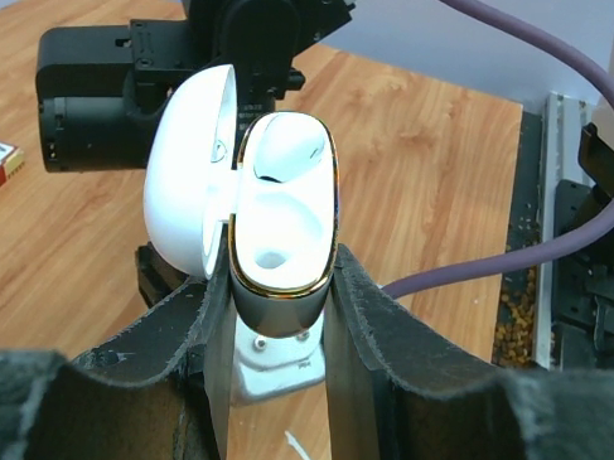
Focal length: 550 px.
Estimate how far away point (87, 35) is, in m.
0.255
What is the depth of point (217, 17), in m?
0.226
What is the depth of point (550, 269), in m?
0.505
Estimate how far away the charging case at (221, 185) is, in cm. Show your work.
Physical span ≈ 4.2 cm
Opposite edges: (154, 145), (334, 254)
Span in pixels = √((334 - 154)² + (254 - 145)²) = 210 px
Distance from the camera = focal length · physical span / span in pixels = 550 · 4.2 / 210 = 11.0 cm
